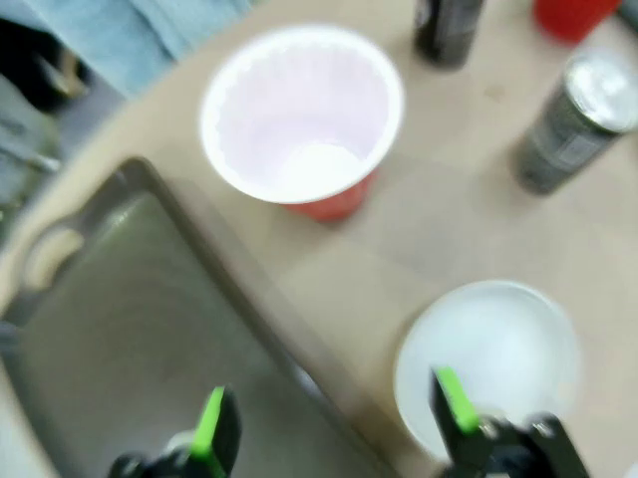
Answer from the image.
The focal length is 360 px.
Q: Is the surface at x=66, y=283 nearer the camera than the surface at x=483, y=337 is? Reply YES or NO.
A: NO
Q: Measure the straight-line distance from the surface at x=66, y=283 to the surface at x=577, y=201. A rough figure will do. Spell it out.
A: Seventeen inches
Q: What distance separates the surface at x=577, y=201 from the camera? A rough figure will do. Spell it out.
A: Ten inches
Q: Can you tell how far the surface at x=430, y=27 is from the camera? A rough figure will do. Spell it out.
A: Nine inches
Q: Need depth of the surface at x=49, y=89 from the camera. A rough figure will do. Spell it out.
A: Forty-seven inches
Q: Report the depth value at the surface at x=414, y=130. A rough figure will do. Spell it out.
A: Eleven inches
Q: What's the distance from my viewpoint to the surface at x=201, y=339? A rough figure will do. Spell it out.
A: Ten inches
